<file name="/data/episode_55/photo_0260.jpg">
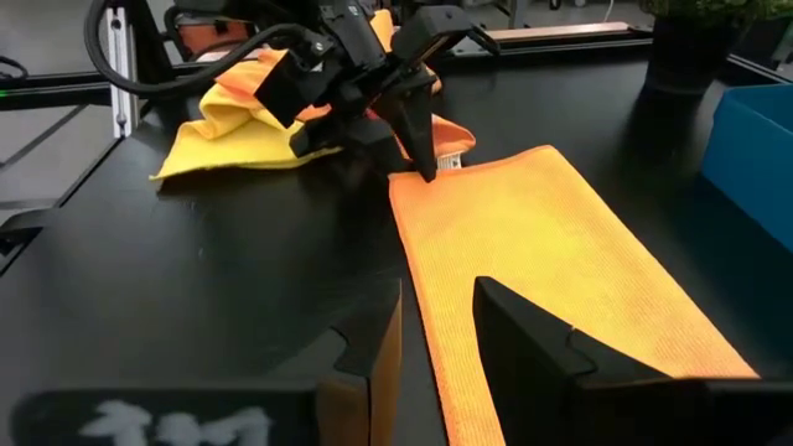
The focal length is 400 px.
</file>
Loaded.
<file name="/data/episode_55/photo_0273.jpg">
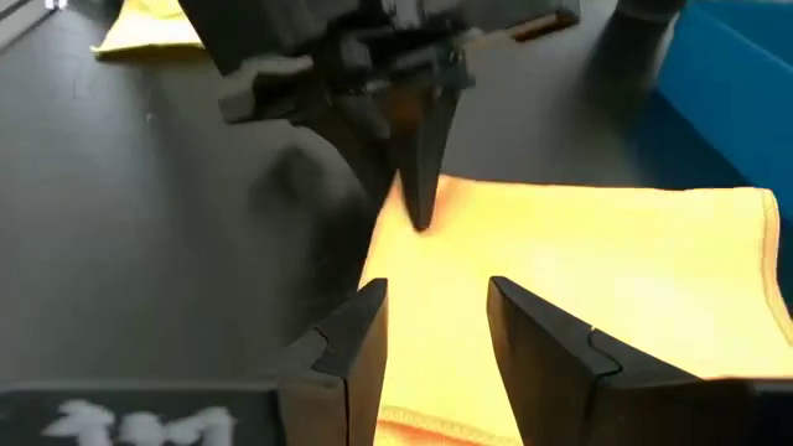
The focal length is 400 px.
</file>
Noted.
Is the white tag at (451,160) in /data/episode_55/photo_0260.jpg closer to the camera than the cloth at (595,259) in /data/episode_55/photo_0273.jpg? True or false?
False
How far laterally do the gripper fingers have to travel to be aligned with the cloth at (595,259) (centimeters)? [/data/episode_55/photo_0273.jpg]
right by 8.8
